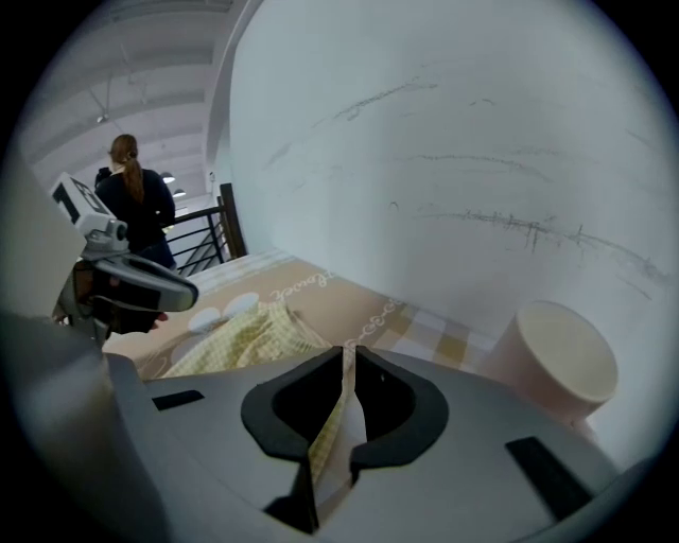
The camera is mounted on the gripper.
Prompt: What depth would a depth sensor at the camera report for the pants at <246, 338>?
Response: 17.4 cm.

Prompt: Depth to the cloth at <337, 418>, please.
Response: 10.1 cm.

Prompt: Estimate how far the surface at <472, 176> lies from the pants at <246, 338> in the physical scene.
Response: 31.0 cm.

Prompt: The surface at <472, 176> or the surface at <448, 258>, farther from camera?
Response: The surface at <448, 258>.

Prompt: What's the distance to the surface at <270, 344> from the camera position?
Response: 17.1 cm.

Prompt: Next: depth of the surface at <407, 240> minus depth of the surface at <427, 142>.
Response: 6.0 cm.

